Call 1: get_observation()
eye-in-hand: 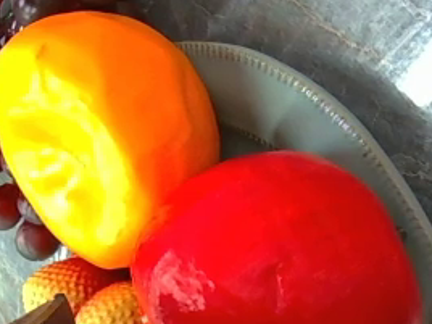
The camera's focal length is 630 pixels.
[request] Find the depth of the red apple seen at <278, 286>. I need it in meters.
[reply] 0.145
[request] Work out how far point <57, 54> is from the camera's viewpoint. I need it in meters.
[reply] 0.189
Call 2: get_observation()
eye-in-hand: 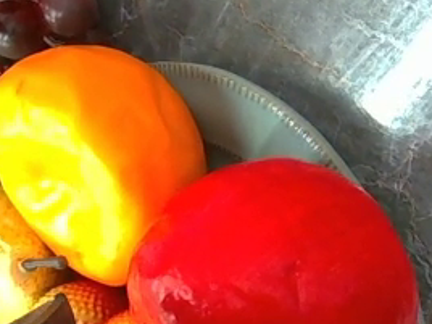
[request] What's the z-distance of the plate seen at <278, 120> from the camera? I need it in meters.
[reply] 0.208
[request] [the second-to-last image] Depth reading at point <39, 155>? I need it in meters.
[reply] 0.203
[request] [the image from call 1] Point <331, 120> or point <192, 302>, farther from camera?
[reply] point <331, 120>
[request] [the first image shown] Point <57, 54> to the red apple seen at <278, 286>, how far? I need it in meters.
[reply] 0.095
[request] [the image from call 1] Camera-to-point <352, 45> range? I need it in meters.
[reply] 0.203
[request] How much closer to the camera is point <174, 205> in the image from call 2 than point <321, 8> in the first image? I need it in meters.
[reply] 0.039
